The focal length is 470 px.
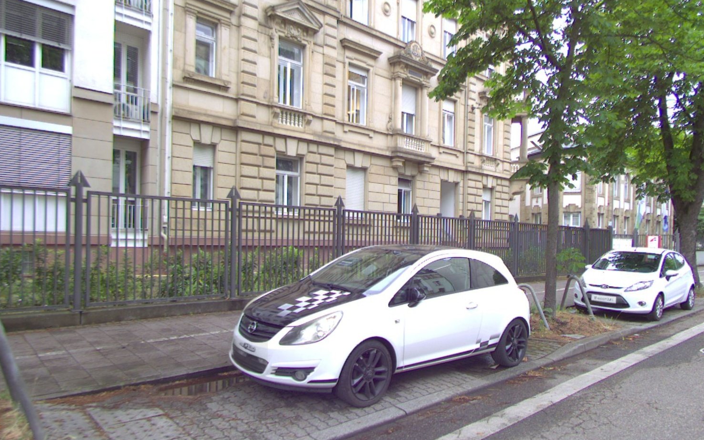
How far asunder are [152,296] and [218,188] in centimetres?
613

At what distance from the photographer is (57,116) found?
39.4ft

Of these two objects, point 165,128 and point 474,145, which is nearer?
point 165,128

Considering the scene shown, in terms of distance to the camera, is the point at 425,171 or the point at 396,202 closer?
the point at 425,171

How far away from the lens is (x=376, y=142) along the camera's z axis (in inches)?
764

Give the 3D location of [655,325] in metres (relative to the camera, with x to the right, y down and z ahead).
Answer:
(5.87, 1.96, 9.07)

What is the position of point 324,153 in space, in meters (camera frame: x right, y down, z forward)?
(-1.03, -2.33, 17.47)

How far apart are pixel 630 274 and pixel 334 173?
1071cm

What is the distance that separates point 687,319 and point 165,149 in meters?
13.6

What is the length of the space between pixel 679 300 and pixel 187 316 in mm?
10483

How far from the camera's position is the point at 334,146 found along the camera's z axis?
18.0 m

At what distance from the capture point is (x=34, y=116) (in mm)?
11613

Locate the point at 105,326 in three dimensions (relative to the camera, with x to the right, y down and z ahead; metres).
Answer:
(-3.61, 1.50, 6.84)

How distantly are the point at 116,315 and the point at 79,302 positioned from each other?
1.78 ft

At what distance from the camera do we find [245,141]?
50.2ft

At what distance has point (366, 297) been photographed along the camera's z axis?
14.7 feet

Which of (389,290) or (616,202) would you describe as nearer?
(389,290)

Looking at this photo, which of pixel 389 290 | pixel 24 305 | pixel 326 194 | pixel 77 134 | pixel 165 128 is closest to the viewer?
pixel 389 290

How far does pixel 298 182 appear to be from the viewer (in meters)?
17.0

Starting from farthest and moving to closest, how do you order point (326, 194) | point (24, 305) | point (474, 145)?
1. point (474, 145)
2. point (326, 194)
3. point (24, 305)

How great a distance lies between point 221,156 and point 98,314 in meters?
8.52

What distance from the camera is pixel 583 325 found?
7.84m

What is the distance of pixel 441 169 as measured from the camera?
22298 mm
